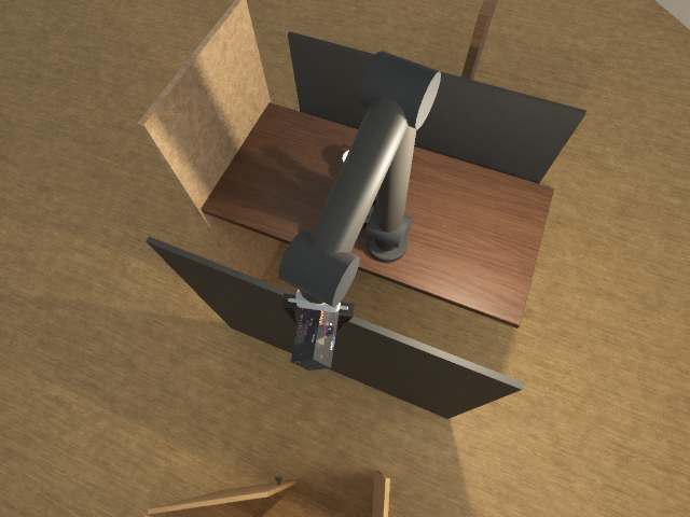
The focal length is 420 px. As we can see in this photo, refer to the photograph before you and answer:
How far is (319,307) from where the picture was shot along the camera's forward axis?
0.911m

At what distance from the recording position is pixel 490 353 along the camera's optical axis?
2175 millimetres

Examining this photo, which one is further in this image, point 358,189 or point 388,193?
point 388,193

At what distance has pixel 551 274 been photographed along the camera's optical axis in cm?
235.3

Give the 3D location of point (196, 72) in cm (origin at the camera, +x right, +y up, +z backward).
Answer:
(-44.5, 55.9, -127.1)

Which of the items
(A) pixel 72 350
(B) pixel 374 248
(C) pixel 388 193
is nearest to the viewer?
(C) pixel 388 193

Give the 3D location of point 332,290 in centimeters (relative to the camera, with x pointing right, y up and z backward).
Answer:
(-2.2, -5.6, -74.0)

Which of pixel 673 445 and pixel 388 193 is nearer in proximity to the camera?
pixel 388 193

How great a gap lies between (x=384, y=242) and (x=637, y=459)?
167.5 centimetres

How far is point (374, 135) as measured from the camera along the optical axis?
0.753 metres

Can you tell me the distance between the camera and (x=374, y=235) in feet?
4.355

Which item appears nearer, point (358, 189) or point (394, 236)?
point (358, 189)

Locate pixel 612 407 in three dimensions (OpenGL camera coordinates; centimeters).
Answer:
(130.0, -72.4, -205.2)

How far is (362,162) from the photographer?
754 mm

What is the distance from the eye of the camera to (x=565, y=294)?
230.0 cm

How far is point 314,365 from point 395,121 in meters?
0.580

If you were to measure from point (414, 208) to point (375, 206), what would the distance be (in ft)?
0.717

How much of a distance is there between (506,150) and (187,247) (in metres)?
1.794

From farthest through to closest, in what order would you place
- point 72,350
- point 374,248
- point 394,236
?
point 72,350 → point 374,248 → point 394,236

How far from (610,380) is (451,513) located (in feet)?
3.359

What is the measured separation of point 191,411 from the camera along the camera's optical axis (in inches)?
82.28

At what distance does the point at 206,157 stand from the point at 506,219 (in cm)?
107.4

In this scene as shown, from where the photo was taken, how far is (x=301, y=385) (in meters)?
2.132
